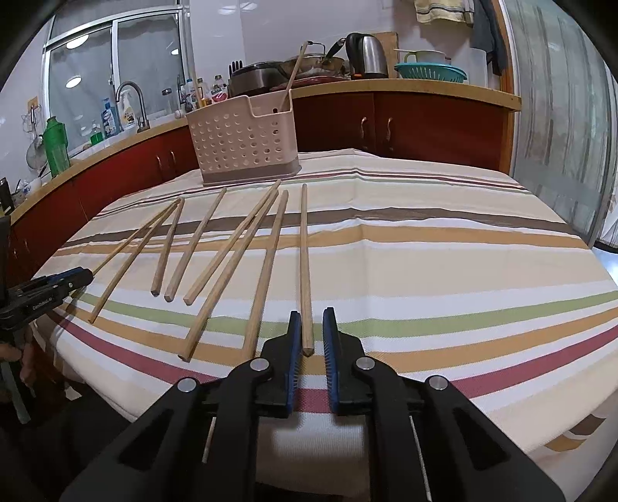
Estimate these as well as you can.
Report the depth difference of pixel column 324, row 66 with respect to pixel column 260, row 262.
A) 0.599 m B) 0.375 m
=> A) 0.599 m
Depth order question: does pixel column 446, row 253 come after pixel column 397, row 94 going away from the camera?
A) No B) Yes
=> A) No
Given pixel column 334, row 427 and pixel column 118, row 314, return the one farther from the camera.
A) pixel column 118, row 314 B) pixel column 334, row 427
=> A) pixel column 118, row 314
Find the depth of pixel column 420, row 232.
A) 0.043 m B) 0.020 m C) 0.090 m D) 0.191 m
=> D) 0.191 m
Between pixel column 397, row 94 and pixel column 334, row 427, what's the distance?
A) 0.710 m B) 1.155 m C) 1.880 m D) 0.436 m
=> A) 0.710 m
